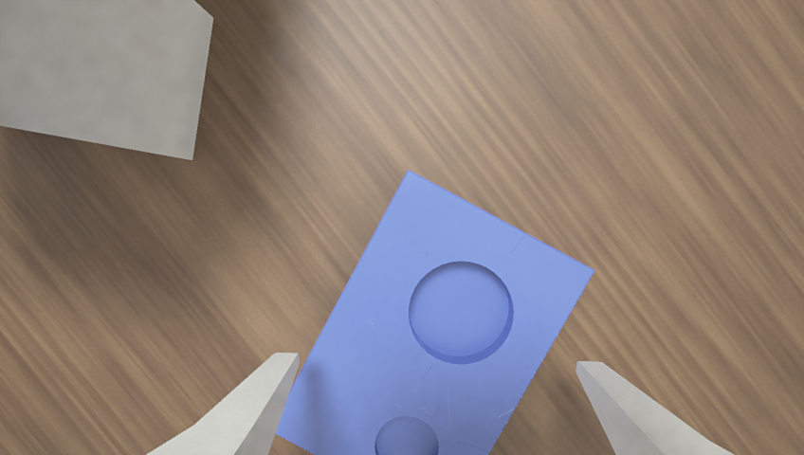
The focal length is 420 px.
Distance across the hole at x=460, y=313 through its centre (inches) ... 1.4 in
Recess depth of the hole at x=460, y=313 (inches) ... 0.3 in
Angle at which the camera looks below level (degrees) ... 86°
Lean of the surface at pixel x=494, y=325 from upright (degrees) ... 90°
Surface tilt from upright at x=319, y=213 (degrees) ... 90°
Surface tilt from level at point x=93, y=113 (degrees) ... 90°
